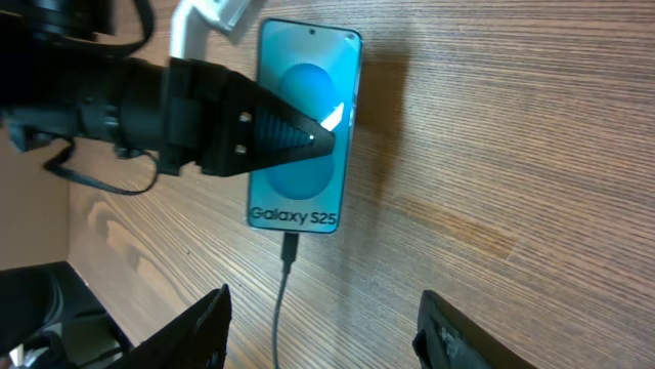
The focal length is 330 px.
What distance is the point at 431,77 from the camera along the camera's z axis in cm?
23.4

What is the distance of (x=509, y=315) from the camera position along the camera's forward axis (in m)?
0.214

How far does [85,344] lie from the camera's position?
6.769ft

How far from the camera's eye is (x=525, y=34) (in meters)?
0.198

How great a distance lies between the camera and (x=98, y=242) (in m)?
0.631

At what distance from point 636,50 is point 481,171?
0.096 meters

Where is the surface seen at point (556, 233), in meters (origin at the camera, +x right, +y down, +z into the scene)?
(0.138, 0.029, 0.196)

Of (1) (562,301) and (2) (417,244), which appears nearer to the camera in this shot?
(1) (562,301)

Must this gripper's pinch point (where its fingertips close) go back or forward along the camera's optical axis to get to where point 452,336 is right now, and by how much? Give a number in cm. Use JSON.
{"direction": "back", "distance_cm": 2.5}

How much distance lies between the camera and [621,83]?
6.85 inches

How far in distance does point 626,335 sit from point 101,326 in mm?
2729

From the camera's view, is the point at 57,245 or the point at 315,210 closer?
the point at 315,210

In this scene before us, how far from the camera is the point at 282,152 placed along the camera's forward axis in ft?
0.701

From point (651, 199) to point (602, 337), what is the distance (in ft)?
0.267

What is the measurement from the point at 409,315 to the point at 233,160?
0.176 meters

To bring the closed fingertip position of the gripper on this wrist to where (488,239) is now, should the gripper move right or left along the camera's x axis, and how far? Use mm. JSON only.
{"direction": "right", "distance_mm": 109}

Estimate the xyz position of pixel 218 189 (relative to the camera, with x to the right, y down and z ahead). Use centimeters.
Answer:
(-12.4, 0.6, 39.0)

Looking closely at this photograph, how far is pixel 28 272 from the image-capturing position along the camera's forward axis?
1.046 meters

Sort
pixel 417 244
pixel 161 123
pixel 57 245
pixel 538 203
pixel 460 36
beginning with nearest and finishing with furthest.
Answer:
pixel 161 123, pixel 538 203, pixel 460 36, pixel 417 244, pixel 57 245

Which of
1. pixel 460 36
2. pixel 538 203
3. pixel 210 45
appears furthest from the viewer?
pixel 210 45

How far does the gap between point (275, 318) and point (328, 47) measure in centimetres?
26.8

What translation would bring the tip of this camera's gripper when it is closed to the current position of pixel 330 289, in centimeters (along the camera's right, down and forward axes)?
(0.6, 6.1, 20.7)

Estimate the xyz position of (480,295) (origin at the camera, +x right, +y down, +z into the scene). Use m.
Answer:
(0.106, 0.076, 0.224)

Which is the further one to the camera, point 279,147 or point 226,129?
point 279,147

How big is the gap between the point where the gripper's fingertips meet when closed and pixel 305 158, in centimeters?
13.6

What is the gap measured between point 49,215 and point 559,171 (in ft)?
2.898

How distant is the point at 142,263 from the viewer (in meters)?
0.524
